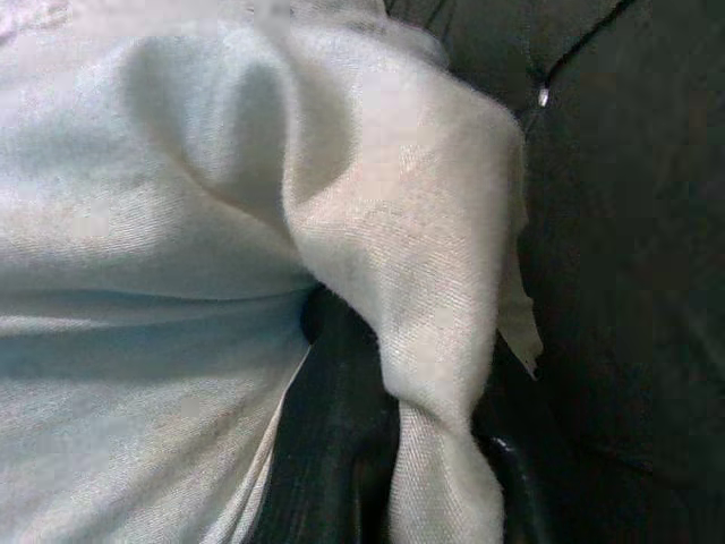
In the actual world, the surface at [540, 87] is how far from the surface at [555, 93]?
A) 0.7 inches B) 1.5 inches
A)
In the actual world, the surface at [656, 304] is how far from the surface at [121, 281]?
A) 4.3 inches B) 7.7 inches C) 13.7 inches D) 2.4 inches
B)
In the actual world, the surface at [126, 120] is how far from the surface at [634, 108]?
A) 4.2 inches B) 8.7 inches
B)
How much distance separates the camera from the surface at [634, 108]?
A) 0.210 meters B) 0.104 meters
A)
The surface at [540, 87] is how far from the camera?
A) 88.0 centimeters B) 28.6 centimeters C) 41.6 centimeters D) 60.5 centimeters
B)
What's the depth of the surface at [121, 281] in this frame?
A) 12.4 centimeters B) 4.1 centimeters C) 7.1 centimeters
C)
